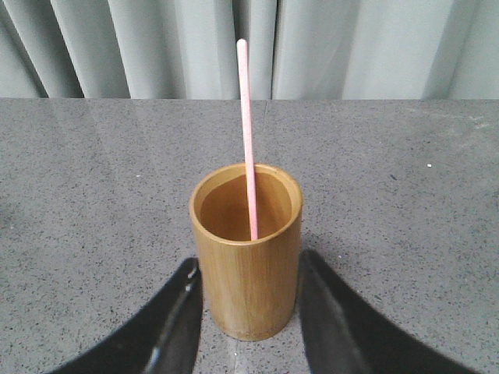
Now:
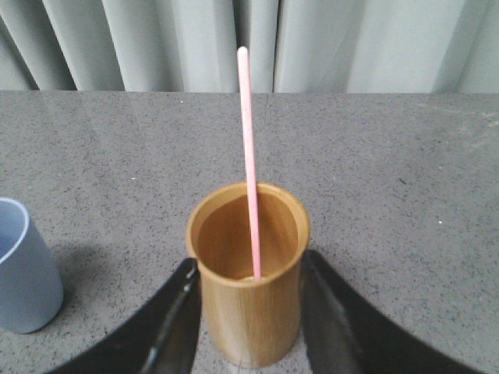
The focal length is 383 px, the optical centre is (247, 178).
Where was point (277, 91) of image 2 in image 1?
[275, 98]
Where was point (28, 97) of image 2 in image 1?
[38, 104]
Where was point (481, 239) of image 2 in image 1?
[467, 228]
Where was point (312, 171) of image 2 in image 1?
[308, 169]
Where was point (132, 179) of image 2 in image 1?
[137, 176]
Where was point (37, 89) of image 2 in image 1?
[46, 97]
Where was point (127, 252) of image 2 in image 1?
[132, 240]
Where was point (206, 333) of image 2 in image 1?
[207, 310]
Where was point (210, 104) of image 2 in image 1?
[211, 109]
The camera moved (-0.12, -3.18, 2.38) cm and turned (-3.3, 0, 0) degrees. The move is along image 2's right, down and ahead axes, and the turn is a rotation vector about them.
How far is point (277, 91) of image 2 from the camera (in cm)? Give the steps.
Match in image 1: (275, 98)
Lens distortion: small
Corrected for the turn = (275, 98) rotated by (3.3, 0, 0) degrees = (275, 75)
Disparity in y = 75 - 91 = -16 px
Pixels from centre = 75 - 178 = -103 px
Depth = (focal length · move down - pixels from centre · move ahead) / disparity = (383 · (-3.18) - (-103) · 2.38) / (-16) = (-1217.94 - (-245.14)) / (-16) = -972.8 / (-16) = 60.8 cm
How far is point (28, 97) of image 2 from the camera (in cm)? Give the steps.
Match in image 1: (38, 104)
Lens distortion: small
Corrected for the turn = (38, 104) rotated by (3.3, 0, 0) degrees = (35, 81)
Disparity in y = 81 - 97 = -16 px
Pixels from centre = 81 - 178 = -97 px
Depth = (focal length · move down - pixels from centre · move ahead) / disparity = (383 · (-3.18) - (-97) · 2.38) / (-16) = (-1217.94 - (-230.86)) / (-16) = -987.08 / (-16) = 61.7 cm
